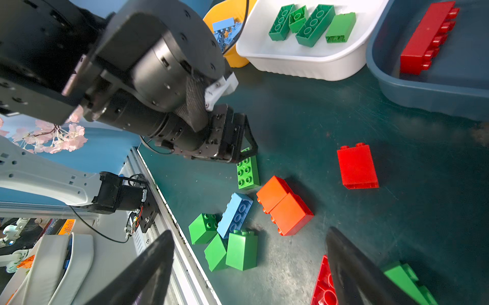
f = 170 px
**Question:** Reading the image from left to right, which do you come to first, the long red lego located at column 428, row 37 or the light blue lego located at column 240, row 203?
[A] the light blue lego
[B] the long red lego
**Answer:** A

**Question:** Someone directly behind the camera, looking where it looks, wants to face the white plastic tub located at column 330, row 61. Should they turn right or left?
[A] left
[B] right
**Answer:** B

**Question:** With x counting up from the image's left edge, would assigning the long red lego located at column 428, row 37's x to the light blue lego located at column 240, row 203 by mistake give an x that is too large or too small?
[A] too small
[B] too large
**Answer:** B

